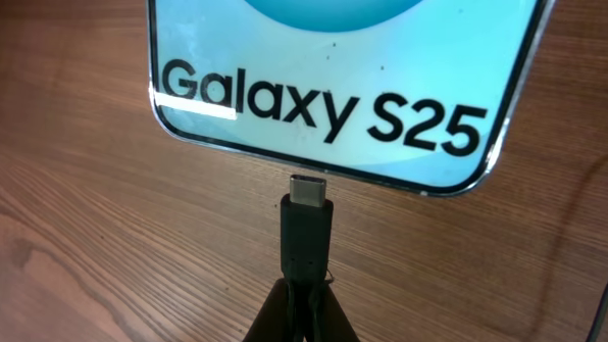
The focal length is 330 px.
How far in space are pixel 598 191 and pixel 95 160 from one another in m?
0.54

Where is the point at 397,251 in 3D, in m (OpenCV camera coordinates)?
(0.080, 0.069, 0.284)

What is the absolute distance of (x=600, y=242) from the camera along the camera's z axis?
234mm

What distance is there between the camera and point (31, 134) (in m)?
0.52

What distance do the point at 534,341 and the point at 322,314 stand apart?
253mm

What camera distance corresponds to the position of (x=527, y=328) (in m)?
0.24

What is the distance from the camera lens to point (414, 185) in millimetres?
62

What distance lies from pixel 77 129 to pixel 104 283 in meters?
0.23

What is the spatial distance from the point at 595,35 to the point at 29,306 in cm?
70.4

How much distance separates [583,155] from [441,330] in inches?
6.73

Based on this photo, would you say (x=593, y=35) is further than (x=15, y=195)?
No

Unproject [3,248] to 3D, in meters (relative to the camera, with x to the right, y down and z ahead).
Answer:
(-0.458, 0.118, 0.498)

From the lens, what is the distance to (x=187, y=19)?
64 mm

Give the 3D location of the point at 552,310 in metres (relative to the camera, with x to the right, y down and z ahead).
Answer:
(0.180, 0.101, 0.237)

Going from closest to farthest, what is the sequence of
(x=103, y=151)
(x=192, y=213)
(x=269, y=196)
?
1. (x=269, y=196)
2. (x=192, y=213)
3. (x=103, y=151)

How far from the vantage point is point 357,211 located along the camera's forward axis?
30.2cm

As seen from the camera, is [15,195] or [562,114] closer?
[562,114]

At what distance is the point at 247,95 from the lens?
0.213 ft

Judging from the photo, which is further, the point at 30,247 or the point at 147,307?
the point at 30,247

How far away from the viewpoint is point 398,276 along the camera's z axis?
280 mm

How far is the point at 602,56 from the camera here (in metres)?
0.25

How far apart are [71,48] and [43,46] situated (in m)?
0.08

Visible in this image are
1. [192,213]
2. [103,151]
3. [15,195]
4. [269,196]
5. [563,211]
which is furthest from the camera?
[15,195]
